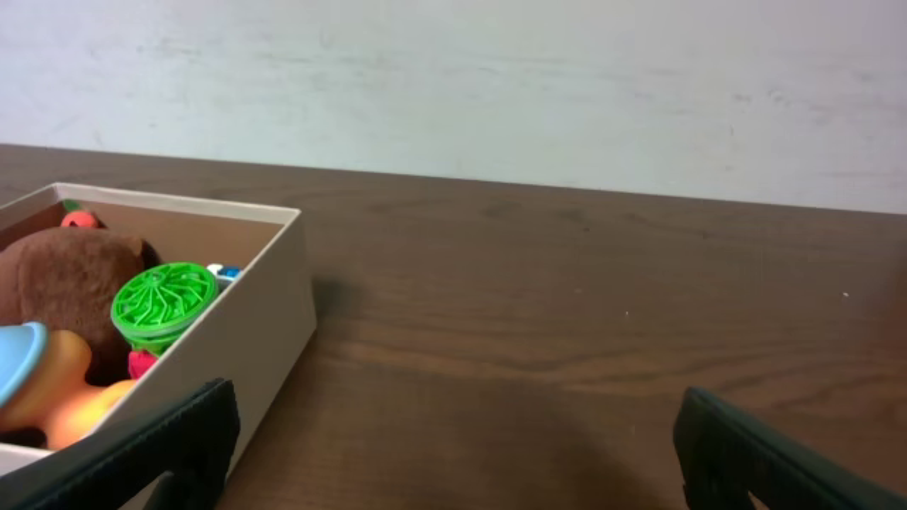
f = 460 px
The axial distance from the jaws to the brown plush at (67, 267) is 16.0 centimeters.
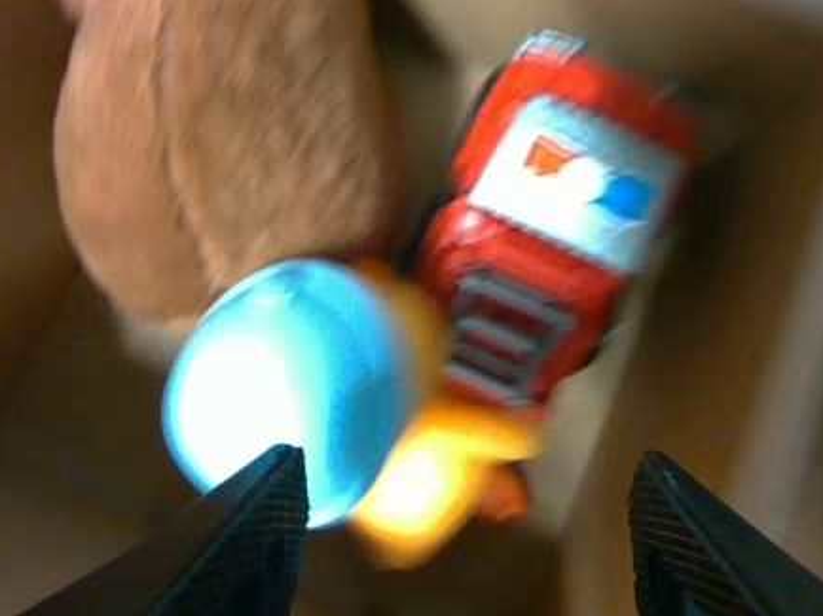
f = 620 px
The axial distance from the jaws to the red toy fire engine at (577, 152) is 7.5 centimeters.
